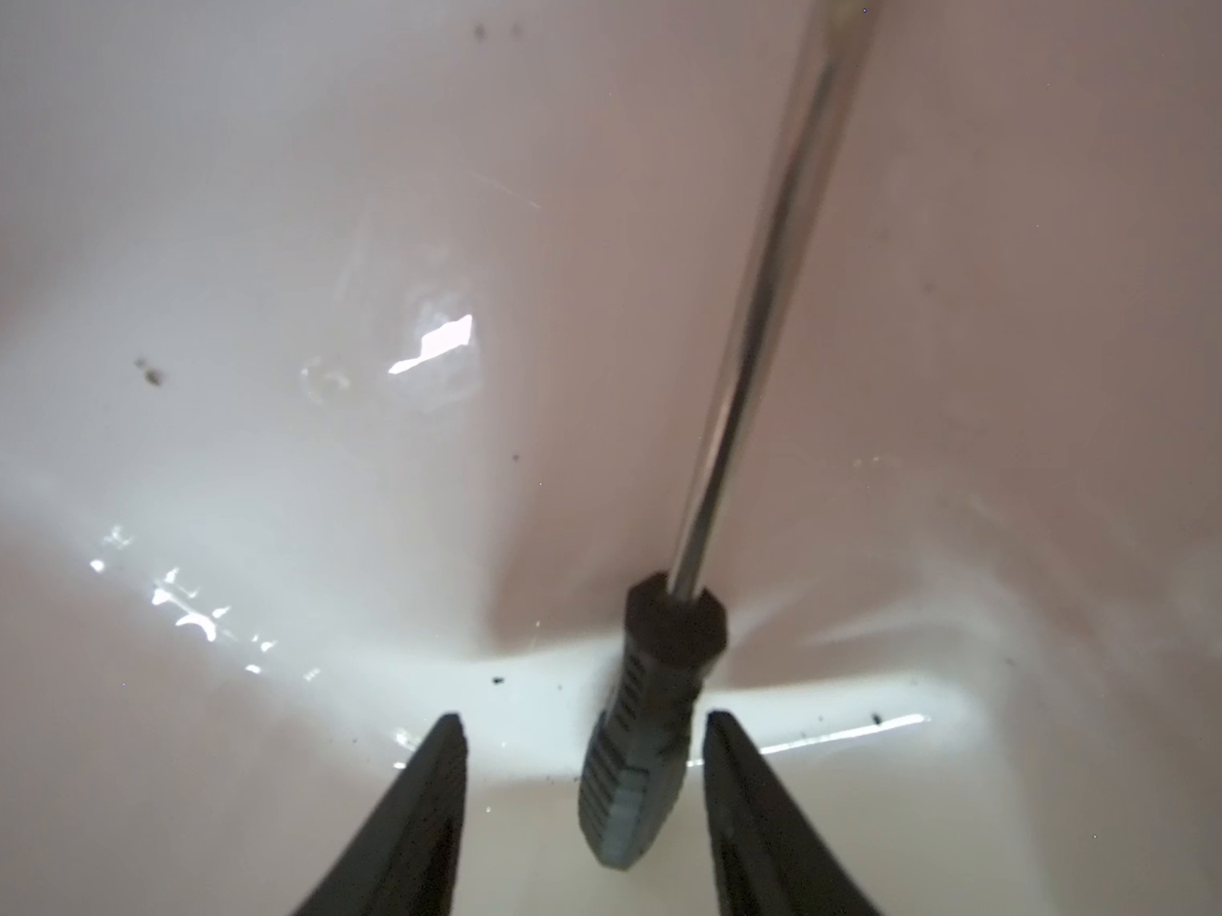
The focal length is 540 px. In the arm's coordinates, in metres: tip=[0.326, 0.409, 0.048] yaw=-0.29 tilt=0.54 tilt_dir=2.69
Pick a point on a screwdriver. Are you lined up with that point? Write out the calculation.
Screwdriver: pixel (657, 670)
Going straight down, the gripper lands at: (617, 717)
Error right in the picture ≈ 0.008 m
Error up in the picture ≈ 0.015 m
Picture right, in the arm's axes = (cos(yaw), sin(yaw)) = (cos(-0.29), sin(-0.29)) = (0.958, -0.286)
Picture up, in the arm's axes = (-sin(yaw), cos(yaw)) = (0.286, 0.958)
Move = error right × picture right + error up × picture up = 0.008 × (0.958, -0.286) + 0.015 × (0.286, 0.958) = (0.012, 0.012) m
Goal = tip + move = (0.326, 0.409) + (0.012, 0.012) = (0.338, 0.421) m
Length of the move = √(0.012² + 0.012²) = 0.017 m
Lined up (within 0.02 m)? 0.017 < 0.02, so yes
